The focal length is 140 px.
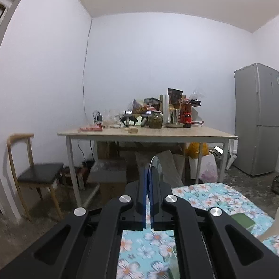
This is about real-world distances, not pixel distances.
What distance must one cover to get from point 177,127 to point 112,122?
652 mm

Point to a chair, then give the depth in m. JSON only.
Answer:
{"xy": [37, 171], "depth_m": 0.924}

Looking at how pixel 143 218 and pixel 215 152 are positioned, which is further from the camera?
pixel 215 152

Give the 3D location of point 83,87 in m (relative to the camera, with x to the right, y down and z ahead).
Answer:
(-0.942, -0.859, 2.166)

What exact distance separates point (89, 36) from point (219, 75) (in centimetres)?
240.0

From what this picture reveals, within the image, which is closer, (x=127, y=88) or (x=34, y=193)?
(x=34, y=193)

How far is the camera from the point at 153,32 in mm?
1925

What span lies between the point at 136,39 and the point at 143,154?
185.4 cm

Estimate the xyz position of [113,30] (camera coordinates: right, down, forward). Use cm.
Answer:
(-48.9, -191.4, 196.4)

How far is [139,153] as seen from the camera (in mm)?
1533

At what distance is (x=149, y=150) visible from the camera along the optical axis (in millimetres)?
1712

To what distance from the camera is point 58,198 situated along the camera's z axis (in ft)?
4.101

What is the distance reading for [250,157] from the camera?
1613 mm

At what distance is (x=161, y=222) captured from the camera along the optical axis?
0.218 feet

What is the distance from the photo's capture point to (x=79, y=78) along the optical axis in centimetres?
198.5

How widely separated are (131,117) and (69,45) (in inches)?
57.54

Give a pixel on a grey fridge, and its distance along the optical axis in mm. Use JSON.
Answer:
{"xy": [257, 117], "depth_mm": 1442}

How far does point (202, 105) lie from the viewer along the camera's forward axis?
2055 millimetres

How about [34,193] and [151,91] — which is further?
[151,91]

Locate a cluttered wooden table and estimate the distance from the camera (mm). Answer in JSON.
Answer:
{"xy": [147, 134], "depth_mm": 890}
